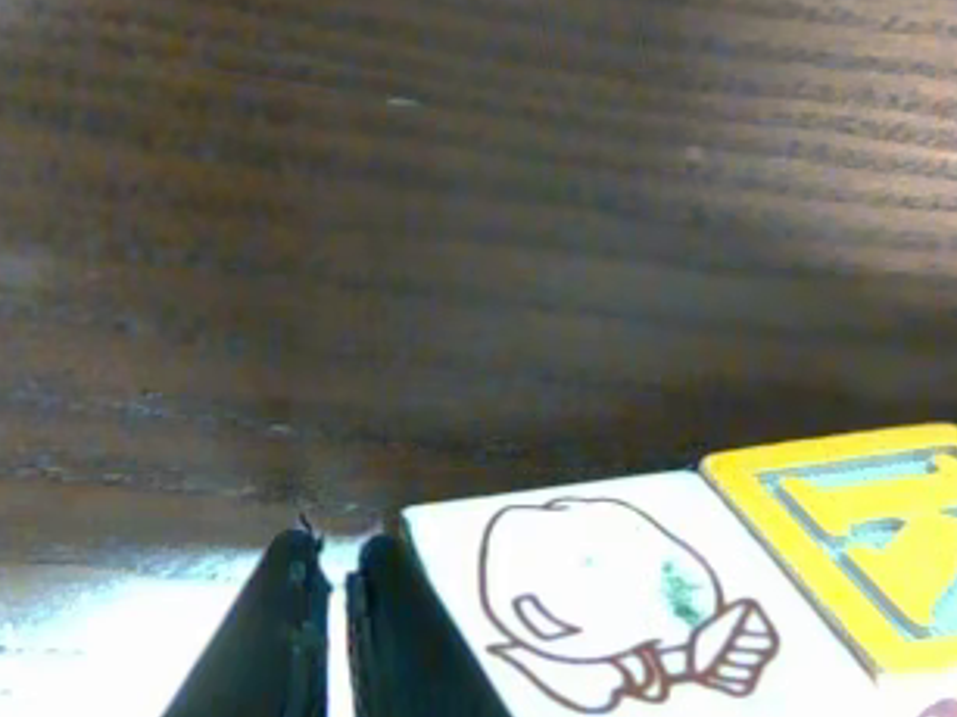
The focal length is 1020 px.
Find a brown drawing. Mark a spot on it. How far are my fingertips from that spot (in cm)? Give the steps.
Where the fingertips would meet: pixel (330, 592), depth ≈ 9.5 cm
Brown drawing: pixel (618, 621), depth ≈ 8.3 cm
Forward = object depth - fingertip depth = 8.3 - 9.5 = -1.2 cm
Right of the fingertips ≈ 2.4 cm
Down from the fingertips ≈ -0.2 cm
Straight-line distance = √(forward² + right² + down²) = √((-1.2)² + 2.4² + (-0.2)²) = 2.7 cm
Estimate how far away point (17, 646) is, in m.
0.102
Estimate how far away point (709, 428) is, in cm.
11.1
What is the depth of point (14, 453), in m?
0.098
